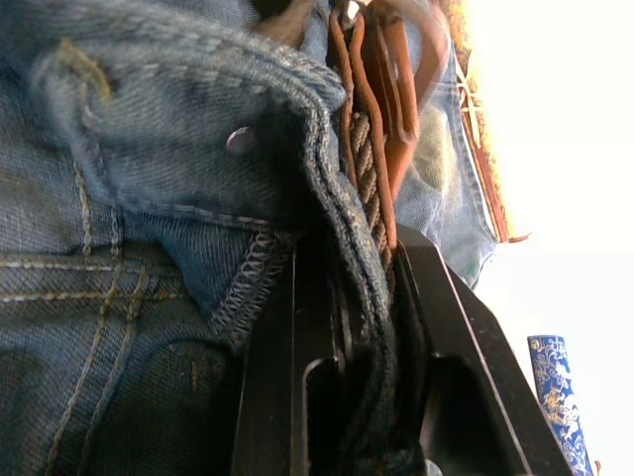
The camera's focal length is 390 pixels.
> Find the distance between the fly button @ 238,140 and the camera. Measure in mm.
68 millimeters
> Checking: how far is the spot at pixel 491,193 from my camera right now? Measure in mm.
490 millimeters
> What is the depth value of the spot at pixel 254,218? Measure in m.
0.080 meters
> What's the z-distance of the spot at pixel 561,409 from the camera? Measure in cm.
47.1 centimeters
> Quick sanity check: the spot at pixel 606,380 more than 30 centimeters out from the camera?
Yes
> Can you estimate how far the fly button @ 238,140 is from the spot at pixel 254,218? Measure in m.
0.018 meters
